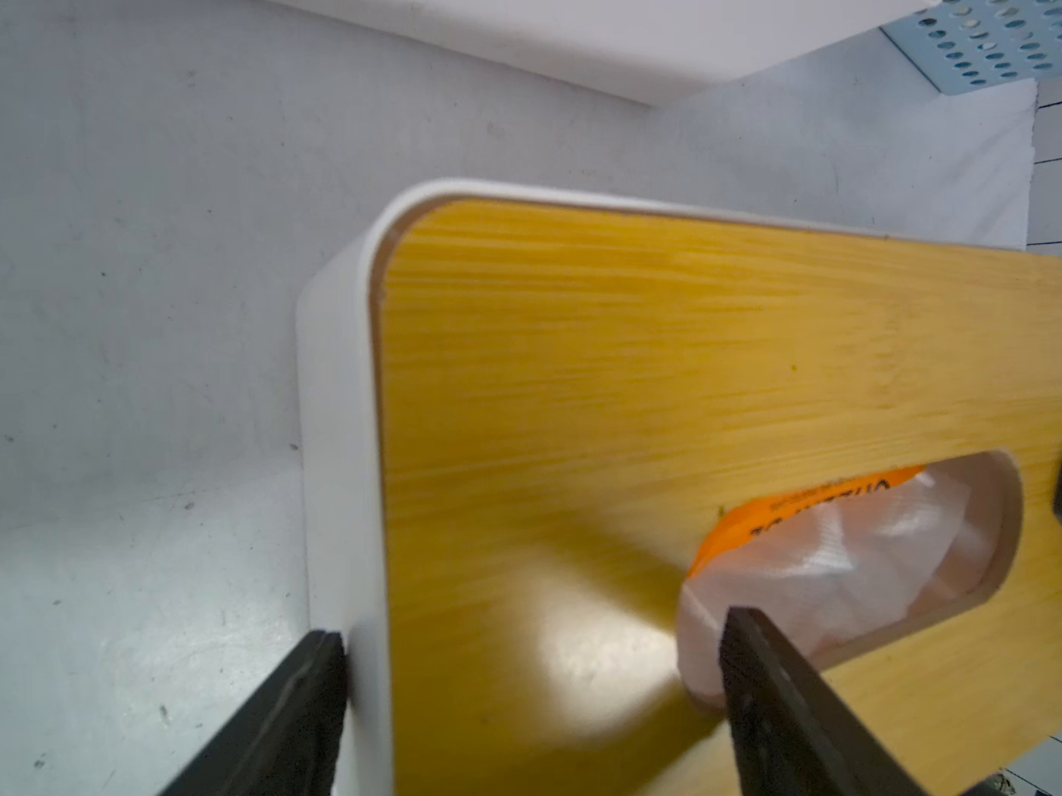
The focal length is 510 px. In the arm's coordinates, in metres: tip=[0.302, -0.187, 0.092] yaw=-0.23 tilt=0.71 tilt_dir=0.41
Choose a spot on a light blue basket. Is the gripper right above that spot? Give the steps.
Light blue basket: at (1017, 23)
Spot straight below the gripper: (506, 647)
Offset right in the image ≈ 0.339 m
Offset up in the image ≈ 0.208 m
Image right, in the arm's axes = (cos(yaw), sin(yaw)) = (cos(-0.23), sin(-0.23)) = (0.974, -0.228)
Image up, in the arm's axes = (-sin(yaw), cos(yaw)) = (0.228, 0.974)
Move = offset right * image right + offset up * image up = 0.339 * (0.974, -0.228) + 0.208 * (0.228, 0.974) = (0.378, 0.125) m
Goal = tip + move = (0.302, -0.187) + (0.378, 0.125) = (0.680, -0.062) m
Length of the move = sqrt(0.378^2 + 0.125^2) = 0.398 m
Lined up (within 0.02 m)? 0.398 >= 0.02, so no
